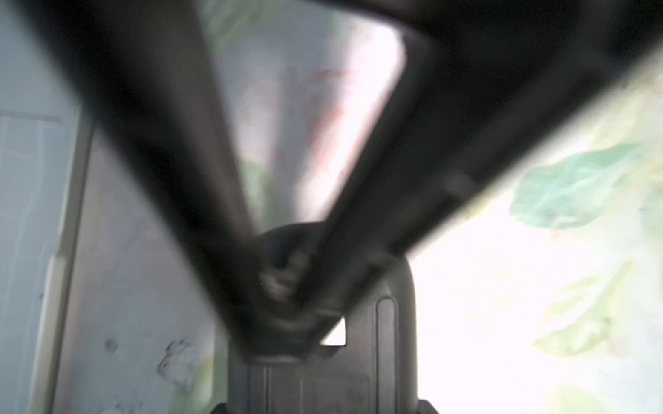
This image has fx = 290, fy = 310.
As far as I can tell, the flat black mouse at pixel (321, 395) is 2.7in from the camera.
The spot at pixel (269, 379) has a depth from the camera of 2.8in.
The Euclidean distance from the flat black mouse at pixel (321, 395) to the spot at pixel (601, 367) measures 3.8in.
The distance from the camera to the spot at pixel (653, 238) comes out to 3.9in.
